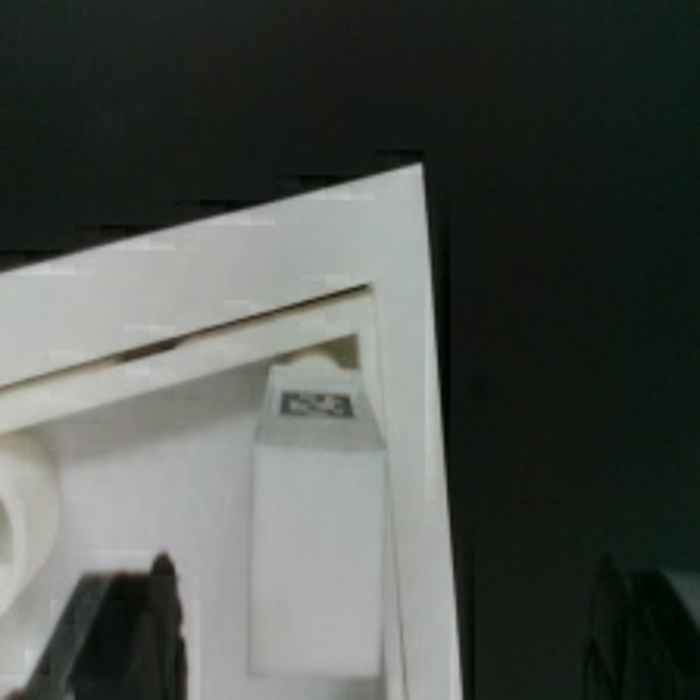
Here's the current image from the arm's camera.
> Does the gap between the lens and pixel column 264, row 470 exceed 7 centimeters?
Yes
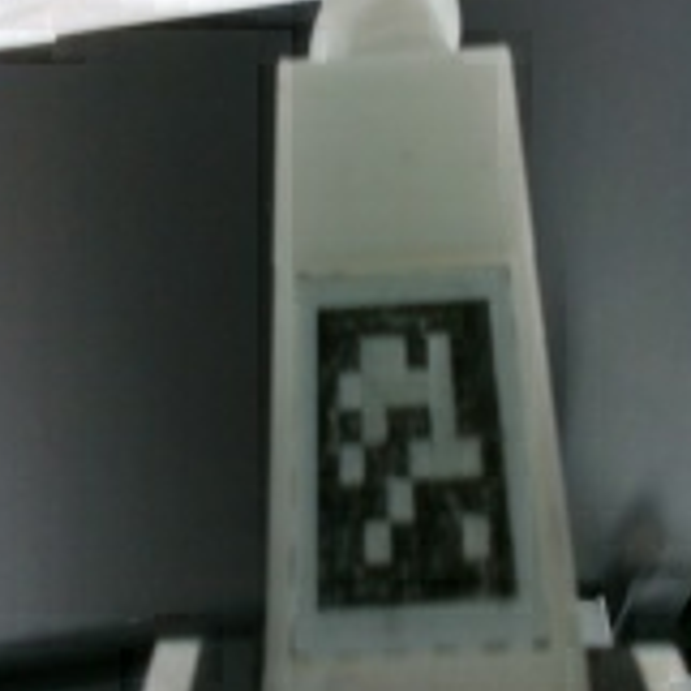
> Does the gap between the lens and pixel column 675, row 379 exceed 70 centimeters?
No
